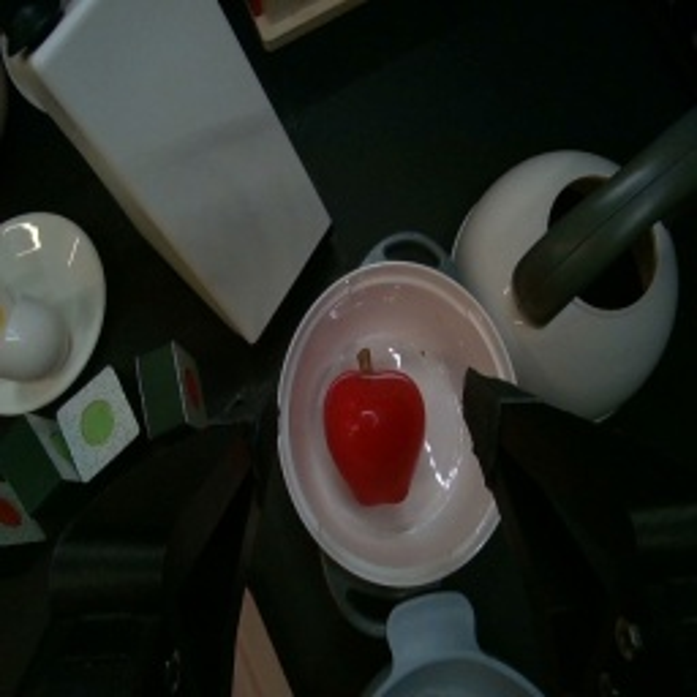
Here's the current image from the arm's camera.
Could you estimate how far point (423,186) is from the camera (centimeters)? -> ~26.5 centimeters
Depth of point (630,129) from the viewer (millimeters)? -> ~275 millimeters
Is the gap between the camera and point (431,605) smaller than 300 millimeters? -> yes
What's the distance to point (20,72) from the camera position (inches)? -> ~6.0 inches
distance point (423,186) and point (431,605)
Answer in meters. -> ~0.179 meters
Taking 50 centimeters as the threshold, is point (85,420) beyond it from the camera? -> no
